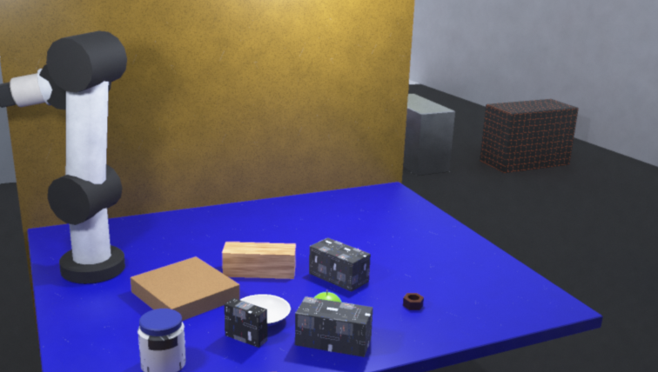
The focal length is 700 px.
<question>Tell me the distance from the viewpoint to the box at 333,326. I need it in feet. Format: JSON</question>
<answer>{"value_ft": 4.2}</answer>
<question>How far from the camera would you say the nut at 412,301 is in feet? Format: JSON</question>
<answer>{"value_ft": 4.8}</answer>
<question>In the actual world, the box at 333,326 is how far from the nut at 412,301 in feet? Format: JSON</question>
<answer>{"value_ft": 0.8}</answer>
